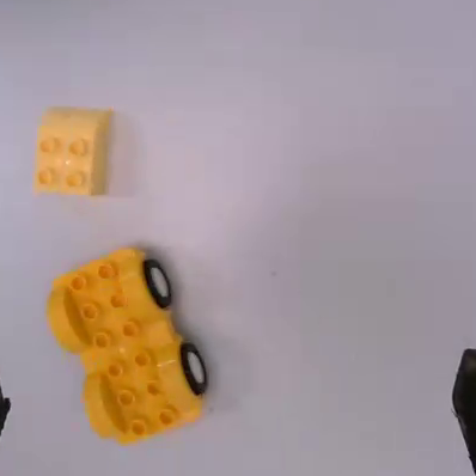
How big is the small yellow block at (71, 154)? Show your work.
Real size ≈ 4.5 cm
Edge pixels: (69, 192), (75, 109)
Size in the image = √((75 − 69)² + (192 − 109)²) = 83 px
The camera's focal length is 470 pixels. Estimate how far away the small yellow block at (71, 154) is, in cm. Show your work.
Distance from the camera = focal length × real size / size in the image = 470 × 4.5 / 83 = 25.5 cm
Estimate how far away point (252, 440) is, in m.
0.251
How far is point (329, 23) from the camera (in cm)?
24.0
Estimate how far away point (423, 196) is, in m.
0.235
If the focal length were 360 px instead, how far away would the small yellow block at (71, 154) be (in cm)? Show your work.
Distance from the camera = focal length × real size / size in the image = 360 × 4.5 / 83 = 19.5 cm
